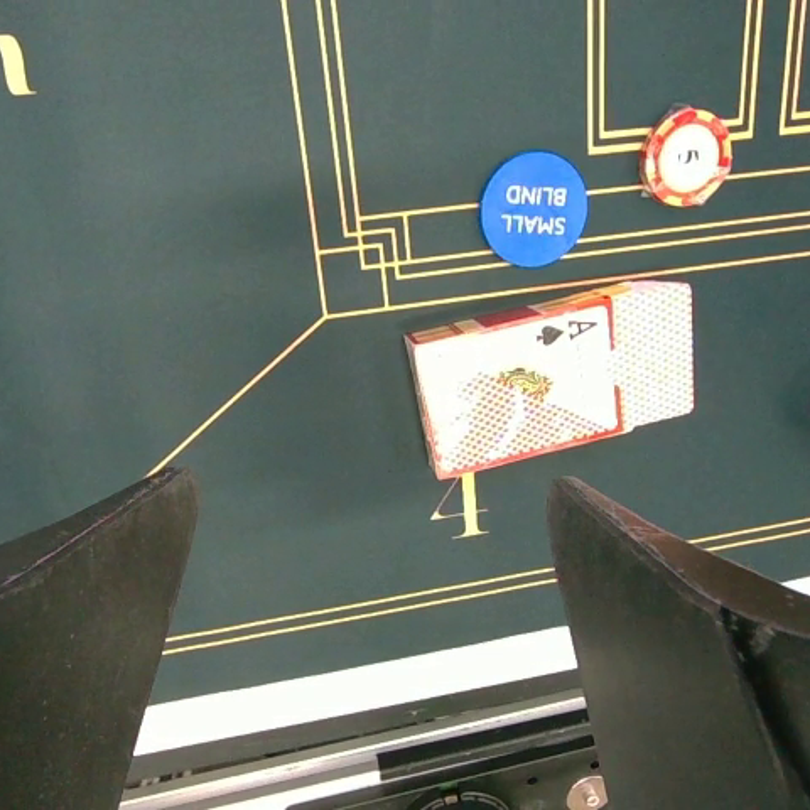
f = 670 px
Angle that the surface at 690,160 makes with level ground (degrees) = 1
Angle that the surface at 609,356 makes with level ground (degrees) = 3
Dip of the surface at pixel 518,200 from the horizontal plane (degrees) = 2
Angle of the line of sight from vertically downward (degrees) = 21
